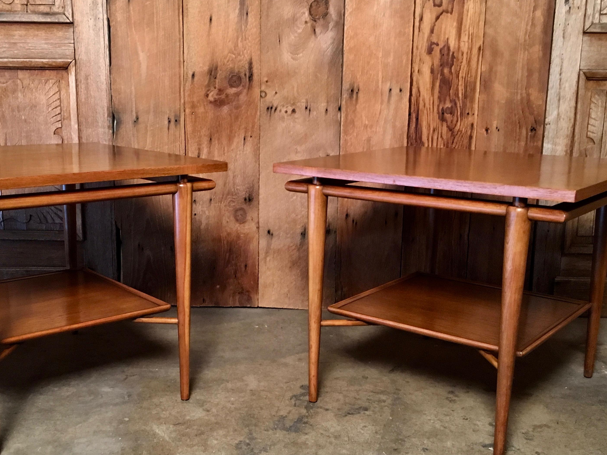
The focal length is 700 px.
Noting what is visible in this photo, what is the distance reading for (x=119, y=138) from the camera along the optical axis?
2.83 meters

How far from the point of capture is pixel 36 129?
9.26 feet

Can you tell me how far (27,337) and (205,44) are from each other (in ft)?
4.83

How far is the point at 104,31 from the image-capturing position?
9.02 feet

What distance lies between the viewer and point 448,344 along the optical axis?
2.65 metres

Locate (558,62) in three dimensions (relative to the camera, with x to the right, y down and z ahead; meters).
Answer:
(0.99, -0.64, 2.81)

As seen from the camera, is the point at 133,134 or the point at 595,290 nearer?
the point at 595,290

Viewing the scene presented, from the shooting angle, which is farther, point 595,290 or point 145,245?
point 145,245

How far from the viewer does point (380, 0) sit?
9.07ft

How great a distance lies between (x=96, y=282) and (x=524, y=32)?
187cm

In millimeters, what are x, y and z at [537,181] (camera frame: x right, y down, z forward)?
(551, -108, 1699)

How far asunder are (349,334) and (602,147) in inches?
50.2

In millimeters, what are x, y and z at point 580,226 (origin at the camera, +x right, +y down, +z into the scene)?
(1139, -3, 2976)

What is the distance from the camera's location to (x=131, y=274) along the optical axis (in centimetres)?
295

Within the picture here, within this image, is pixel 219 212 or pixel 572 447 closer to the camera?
pixel 572 447

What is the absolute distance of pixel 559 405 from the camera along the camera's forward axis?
85.0 inches

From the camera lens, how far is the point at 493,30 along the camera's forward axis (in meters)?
2.79

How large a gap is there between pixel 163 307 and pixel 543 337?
106 cm

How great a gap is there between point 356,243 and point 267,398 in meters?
1.02

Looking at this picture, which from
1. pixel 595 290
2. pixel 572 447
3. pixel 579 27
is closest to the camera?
pixel 572 447

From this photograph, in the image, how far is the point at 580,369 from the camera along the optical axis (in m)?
2.46

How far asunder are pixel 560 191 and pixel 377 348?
3.84ft

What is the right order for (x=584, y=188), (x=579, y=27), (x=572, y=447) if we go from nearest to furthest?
1. (x=584, y=188)
2. (x=572, y=447)
3. (x=579, y=27)
